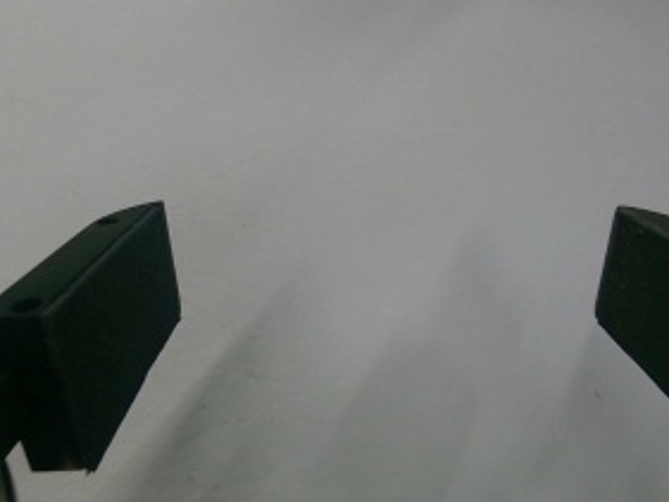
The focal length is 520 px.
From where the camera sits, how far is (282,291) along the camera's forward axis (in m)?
0.134

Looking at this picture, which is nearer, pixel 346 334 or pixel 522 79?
pixel 346 334

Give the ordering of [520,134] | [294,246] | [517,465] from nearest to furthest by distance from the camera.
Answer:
[517,465] → [294,246] → [520,134]

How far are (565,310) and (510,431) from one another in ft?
0.119

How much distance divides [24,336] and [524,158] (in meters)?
0.142

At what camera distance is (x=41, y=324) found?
6.5 centimetres

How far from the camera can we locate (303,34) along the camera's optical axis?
19.3cm

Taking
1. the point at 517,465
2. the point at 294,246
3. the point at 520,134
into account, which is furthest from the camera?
the point at 520,134

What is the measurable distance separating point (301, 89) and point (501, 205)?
78mm

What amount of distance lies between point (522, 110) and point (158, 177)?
120 mm

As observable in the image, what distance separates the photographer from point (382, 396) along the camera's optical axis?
0.120m

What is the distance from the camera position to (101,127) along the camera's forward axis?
0.545ft

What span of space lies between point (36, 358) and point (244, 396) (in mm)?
59

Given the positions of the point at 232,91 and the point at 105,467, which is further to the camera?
the point at 232,91

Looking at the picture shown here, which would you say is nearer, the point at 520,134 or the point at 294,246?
the point at 294,246

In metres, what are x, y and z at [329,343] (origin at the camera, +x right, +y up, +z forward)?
(-0.001, -0.023, 0.127)

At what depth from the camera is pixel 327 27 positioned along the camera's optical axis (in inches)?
7.68

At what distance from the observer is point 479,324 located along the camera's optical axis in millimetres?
129

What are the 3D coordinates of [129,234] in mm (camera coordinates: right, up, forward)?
(-34, 3, 86)

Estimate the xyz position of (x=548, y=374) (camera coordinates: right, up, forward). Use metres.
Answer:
(0.051, -0.030, 0.122)

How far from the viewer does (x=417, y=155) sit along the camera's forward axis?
16.0cm

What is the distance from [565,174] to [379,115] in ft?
0.202

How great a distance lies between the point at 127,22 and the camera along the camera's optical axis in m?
0.196
